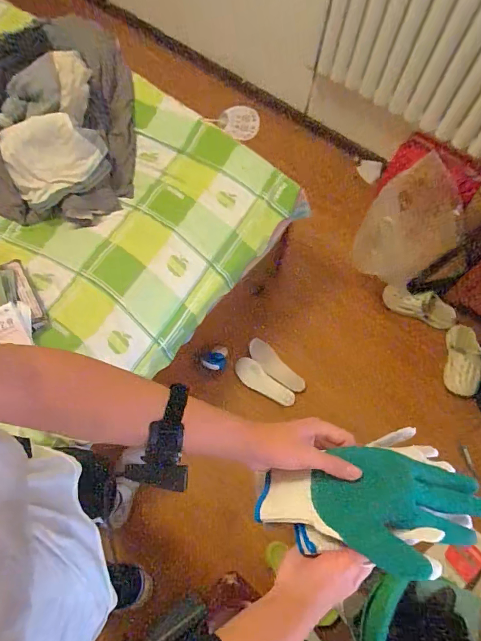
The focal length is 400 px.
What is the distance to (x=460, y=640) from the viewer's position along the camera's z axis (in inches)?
36.89

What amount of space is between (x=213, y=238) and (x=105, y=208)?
0.333 metres

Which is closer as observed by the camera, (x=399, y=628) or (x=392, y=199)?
(x=399, y=628)

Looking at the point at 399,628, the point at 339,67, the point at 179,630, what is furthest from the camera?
the point at 339,67

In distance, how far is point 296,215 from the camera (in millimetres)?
1340

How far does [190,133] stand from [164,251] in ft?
1.270

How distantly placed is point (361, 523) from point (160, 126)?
1267 mm

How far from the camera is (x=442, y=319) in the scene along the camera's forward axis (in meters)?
1.593

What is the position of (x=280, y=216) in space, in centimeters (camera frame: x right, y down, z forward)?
(11.5, -30.7, 128.4)

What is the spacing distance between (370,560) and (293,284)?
125.9 centimetres

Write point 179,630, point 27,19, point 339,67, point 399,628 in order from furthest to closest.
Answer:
point 339,67, point 27,19, point 399,628, point 179,630

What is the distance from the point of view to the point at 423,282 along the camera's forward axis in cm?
162.1

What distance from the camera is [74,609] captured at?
0.500 meters

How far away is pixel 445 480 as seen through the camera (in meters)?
0.426

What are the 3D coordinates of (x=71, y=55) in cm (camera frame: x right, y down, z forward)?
(-45.9, -69.7, 113.0)

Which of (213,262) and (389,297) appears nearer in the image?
(213,262)

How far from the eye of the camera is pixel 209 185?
4.230 feet

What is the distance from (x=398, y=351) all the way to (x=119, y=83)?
1361 mm

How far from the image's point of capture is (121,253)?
3.888ft

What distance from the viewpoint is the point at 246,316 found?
157.2 centimetres

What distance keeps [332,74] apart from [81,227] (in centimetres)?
113.1

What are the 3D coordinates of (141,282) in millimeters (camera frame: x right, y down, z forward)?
(-295, -102, 1174)
